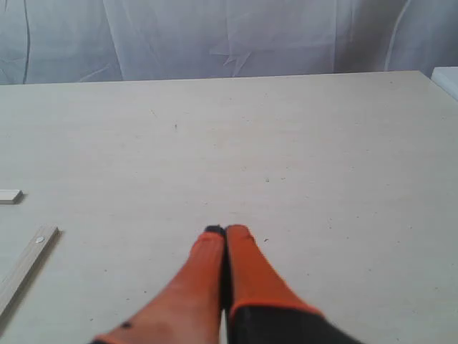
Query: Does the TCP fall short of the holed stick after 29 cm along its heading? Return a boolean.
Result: False
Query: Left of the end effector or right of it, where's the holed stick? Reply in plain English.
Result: Left, as far as I can tell.
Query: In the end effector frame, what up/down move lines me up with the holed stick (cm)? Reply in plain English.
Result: Go 13.6 cm down.
